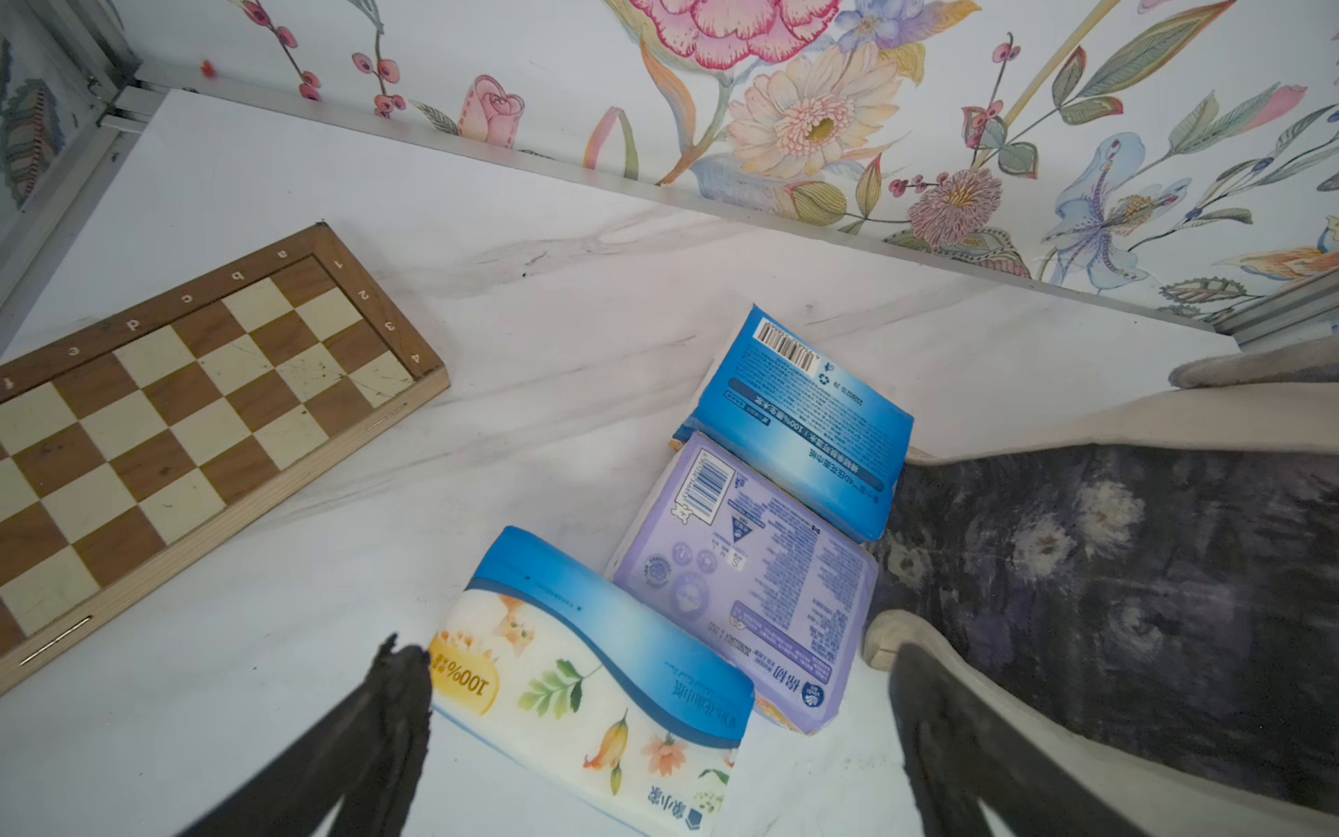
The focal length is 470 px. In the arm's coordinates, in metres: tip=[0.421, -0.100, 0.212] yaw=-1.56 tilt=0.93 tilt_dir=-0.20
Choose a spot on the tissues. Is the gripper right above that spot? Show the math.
Tissues: pixel (594, 681)
Going straight down, the gripper lands at: (592, 657)
Offset right in the picture ~ 0.002 m
Offset up in the picture ~ -0.009 m
Picture right, in the arm's axes = (cos(yaw), sin(yaw)) = (cos(-1.56), sin(-1.56)) = (0.011, -1.000)
Picture up, in the arm's axes = (-sin(yaw), cos(yaw)) = (1.000, 0.011)
Move = offset right * picture right + offset up * picture up = 0.002 * (0.011, -1.000) + (-0.009) * (1.000, 0.011) = (-0.009, -0.002) m
Goal = tip + move = (0.421, -0.100) + (-0.009, -0.002) = (0.412, -0.102) m
Distance to move = sqrt((-0.009)**2 + (-0.002)**2) = 0.009 m
Lined up (within 0.02 m)? 0.009 < 0.02, so yes
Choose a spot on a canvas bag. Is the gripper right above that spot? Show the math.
Canvas bag: pixel (1124, 580)
Going straight down, the gripper lands at: (592, 657)
Offset right in the picture ~ 0.232 m
Offset up in the picture ~ 0.026 m
Picture right, in the arm's axes = (cos(yaw), sin(yaw)) = (cos(-1.56), sin(-1.56)) = (0.011, -1.000)
Picture up, in the arm's axes = (-sin(yaw), cos(yaw)) = (1.000, 0.011)
Move = offset right * picture right + offset up * picture up = 0.232 * (0.011, -1.000) + 0.026 * (1.000, 0.011) = (0.029, -0.232) m
Goal = tip + move = (0.421, -0.100) + (0.029, -0.232) = (0.450, -0.332) m
Distance to move = sqrt(0.029**2 + (-0.232)**2) = 0.234 m
Lined up (within 0.02 m)? 0.234 >= 0.02, so no
